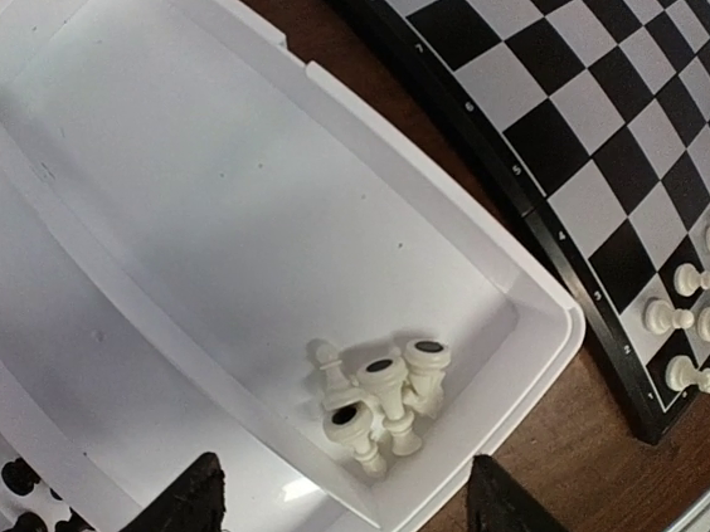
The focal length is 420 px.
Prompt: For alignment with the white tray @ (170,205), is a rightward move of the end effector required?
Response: No.

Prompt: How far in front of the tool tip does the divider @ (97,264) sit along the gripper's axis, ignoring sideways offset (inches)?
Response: 2.5 in.

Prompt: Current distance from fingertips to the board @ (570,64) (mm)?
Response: 190 mm.

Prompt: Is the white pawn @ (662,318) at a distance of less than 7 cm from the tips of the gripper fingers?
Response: No.

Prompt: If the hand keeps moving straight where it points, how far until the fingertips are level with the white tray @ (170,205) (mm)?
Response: 92 mm.

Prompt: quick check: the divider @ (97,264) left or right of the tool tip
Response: Left.

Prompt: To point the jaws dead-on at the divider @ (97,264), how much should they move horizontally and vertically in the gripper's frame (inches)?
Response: 3.7 in to the left, 1.1 in up.

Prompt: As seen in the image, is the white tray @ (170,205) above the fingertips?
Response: Yes.

